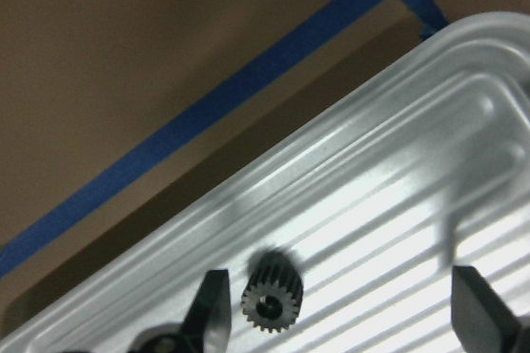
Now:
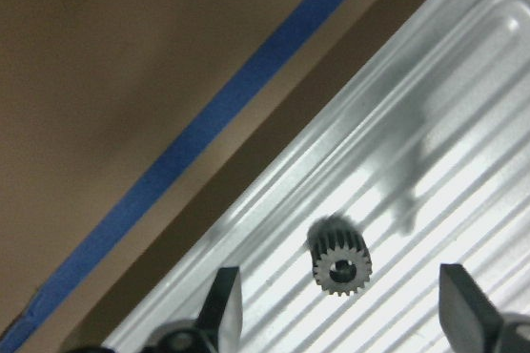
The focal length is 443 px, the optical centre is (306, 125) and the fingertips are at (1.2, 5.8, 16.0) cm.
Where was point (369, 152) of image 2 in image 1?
[332, 190]
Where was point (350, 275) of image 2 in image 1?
[276, 313]
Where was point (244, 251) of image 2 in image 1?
[187, 262]
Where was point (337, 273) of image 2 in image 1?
[266, 308]
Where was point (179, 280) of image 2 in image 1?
[113, 279]
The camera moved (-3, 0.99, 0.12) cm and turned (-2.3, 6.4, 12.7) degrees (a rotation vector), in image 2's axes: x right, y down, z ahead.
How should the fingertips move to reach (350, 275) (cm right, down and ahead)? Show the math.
Match in image 1: (276, 313)
Lens distortion: small
With the camera's turn undone = (276, 313) rotated by (2.3, -6.4, -12.7) degrees = (267, 301)
Parallax in x = 267 - 350 = -83 px
Pixels from centre = 267 - 306 = -39 px
Depth = (focal length * move right - pixels from centre * move ahead) / parallax = (443 * (-3) - (-39) * 0.12) / (-83) = (-1329 - (-4.68)) / (-83) = -1324.32 / (-83) = 16.0 cm
Right of the camera = (x - centre x) * depth / focal length = (350 - 306) * 16.0 / 443 = 1.6 cm
Down from the camera = (y - centre y) * depth / focal length = (275 - 125) * 16.0 / 443 = 5.4 cm
Offset = (right, down, depth) - fingertips = (1.6, 5.4, 16.0) - (1.2, 5.8, 16.0) = (0.4, -0.4, 0.0) cm
Would the fingertips close on that exact spot? yes
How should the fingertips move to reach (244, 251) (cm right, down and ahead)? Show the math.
Match in image 1: (187, 262)
Lens distortion: small
With the camera's turn undone = (187, 262) rotated by (2.3, -6.4, -12.7) degrees = (167, 276)
Parallax in x = 167 - 244 = -77 px
Pixels from centre = 167 - 306 = -139 px
Depth = (focal length * move right - pixels from centre * move ahead) / parallax = (443 * (-3) - (-139) * 0.12) / (-77) = (-1329 - (-16.68)) / (-77) = -1312.32 / (-77) = 17.0 cm
Right of the camera = (x - centre x) * depth / focal length = (244 - 306) * 17.0 / 443 = -2.4 cm
Down from the camera = (y - centre y) * depth / focal length = (251 - 125) * 17.0 / 443 = 4.8 cm
Offset = (right, down, depth) - fingertips = (-2.4, 4.8, 17.0) - (1.2, 5.8, 16.0) = (-3.6, -1.0, 1.0) cm
Would the fingertips close on that exact spot? maybe
